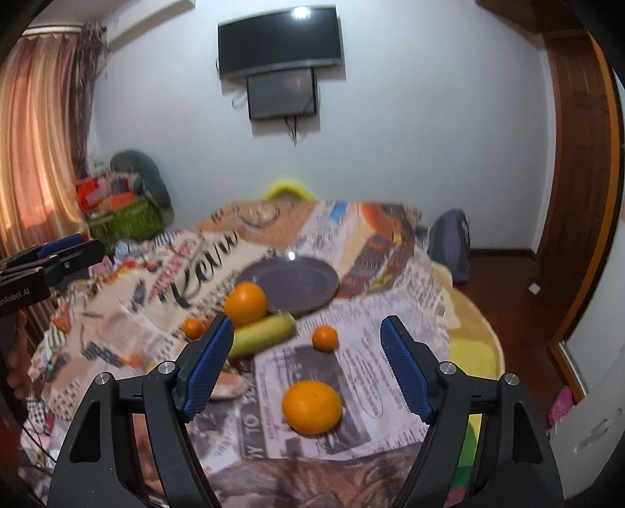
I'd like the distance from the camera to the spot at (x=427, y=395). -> around 6 centimetres
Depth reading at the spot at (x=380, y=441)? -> around 19 centimetres
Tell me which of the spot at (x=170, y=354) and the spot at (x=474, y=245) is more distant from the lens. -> the spot at (x=474, y=245)
